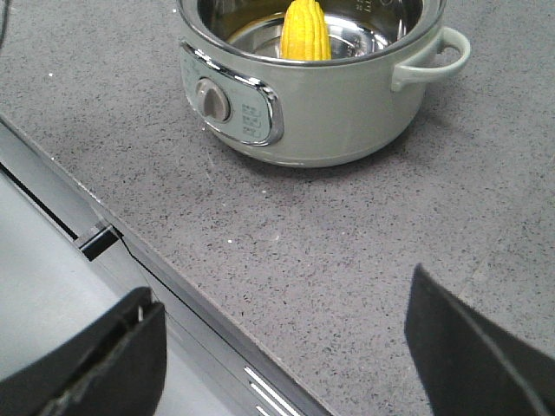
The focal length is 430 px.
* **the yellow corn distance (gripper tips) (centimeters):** 35.1
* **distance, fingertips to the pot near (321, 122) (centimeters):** 25.9
